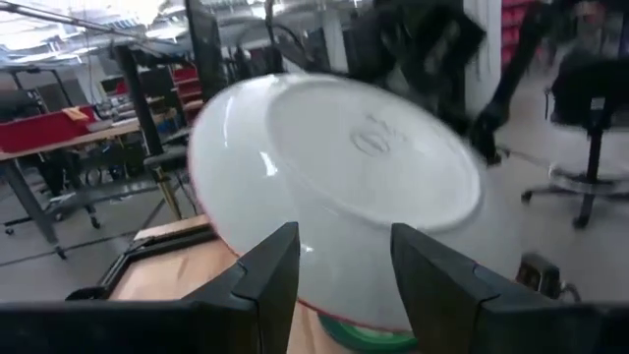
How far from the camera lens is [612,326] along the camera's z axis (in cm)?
3.5

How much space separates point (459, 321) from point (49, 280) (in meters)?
3.26

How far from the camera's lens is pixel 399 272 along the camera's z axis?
97 millimetres

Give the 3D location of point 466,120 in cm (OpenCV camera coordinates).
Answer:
(15.7, -6.3, 33.5)

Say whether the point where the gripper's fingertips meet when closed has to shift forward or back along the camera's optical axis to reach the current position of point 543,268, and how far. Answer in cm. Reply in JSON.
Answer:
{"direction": "forward", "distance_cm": 33.9}

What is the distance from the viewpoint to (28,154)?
2340 millimetres

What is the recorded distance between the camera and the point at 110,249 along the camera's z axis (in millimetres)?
2738

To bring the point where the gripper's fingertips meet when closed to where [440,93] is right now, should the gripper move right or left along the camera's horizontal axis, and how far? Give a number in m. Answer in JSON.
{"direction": "right", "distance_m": 0.105}

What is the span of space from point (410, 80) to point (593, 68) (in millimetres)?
1883

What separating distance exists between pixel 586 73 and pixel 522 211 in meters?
0.90

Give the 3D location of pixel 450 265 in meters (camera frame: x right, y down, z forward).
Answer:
(0.031, 0.020, 0.073)

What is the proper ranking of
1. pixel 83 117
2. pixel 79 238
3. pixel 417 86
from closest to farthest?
pixel 417 86 → pixel 83 117 → pixel 79 238

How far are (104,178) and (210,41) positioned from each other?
115.39 inches

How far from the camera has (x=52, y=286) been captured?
92.67 inches

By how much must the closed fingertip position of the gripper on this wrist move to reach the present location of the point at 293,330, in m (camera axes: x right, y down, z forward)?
(-0.047, 0.211, 0.374)

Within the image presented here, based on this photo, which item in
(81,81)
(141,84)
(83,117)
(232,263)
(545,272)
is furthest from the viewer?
(81,81)

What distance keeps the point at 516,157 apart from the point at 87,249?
3937mm

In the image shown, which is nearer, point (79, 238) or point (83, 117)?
point (83, 117)

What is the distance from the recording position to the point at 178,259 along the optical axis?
74.5cm

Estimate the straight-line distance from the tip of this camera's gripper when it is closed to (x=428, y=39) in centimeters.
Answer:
26.1

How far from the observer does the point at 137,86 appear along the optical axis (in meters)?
1.11

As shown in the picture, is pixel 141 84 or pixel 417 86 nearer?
pixel 417 86

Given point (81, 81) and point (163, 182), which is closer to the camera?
point (163, 182)

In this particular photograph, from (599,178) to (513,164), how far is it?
78.4 cm

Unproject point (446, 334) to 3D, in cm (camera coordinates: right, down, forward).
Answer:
(2.9, 3.4, 7.0)

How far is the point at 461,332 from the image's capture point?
64mm

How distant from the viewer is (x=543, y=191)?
83.63 inches
